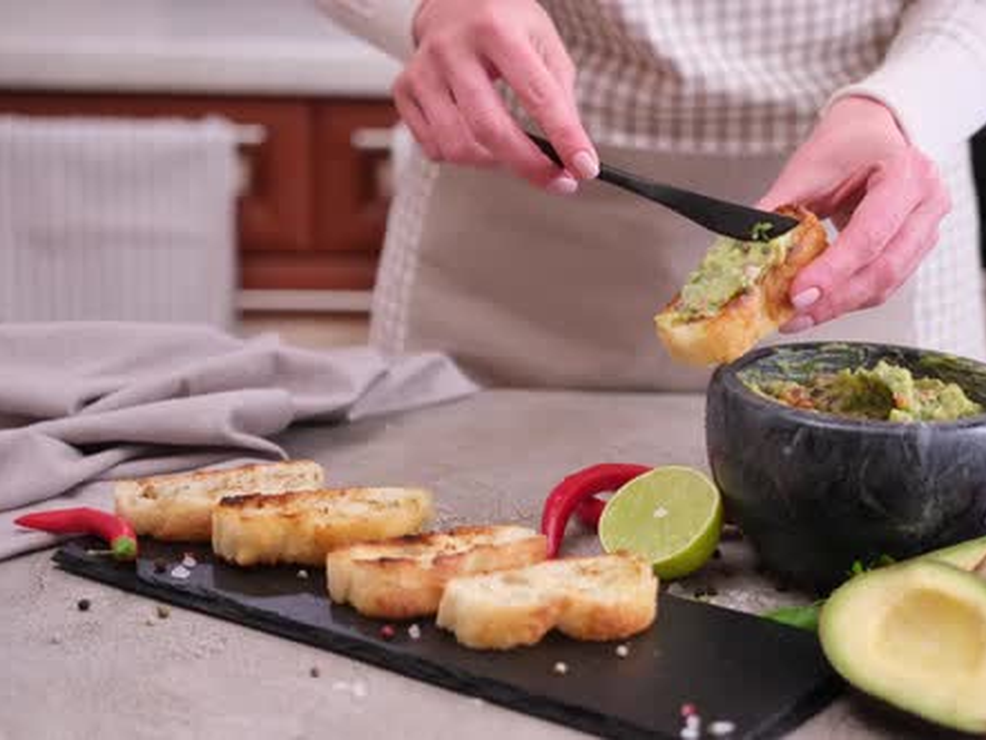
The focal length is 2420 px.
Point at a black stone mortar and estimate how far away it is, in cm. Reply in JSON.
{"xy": [864, 464], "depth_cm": 104.6}
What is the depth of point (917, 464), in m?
1.046
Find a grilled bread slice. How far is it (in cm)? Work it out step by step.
Location: (313, 522)
Opposite edges: (215, 536), (431, 507)
Size in the image = √((431 - 215)² + (536 - 507)²) = 218 px
Actual size ≈ 9.8 cm
Depth = focal length × actual size / size in the image = 2420 × 9.8 / 218 = 108.8 cm
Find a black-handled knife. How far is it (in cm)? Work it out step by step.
Location: (692, 203)
Opposite edges: (529, 137), (784, 232)
Size in the image = √((784 - 529)² + (232 - 137)²) = 272 px
Actual size ≈ 13.2 cm
Depth = focal length × actual size / size in the image = 2420 × 13.2 / 272 = 117.4 cm
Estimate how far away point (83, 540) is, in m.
1.124
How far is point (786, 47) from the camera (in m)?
1.482
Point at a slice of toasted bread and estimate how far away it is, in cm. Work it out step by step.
Location: (552, 602)
Opposite edges: (438, 614), (654, 591)
Size in the image = √((654 - 438)² + (614 - 591)²) = 217 px
Actual size ≈ 9.0 cm
Depth = focal length × actual size / size in the image = 2420 × 9.0 / 217 = 100.4 cm
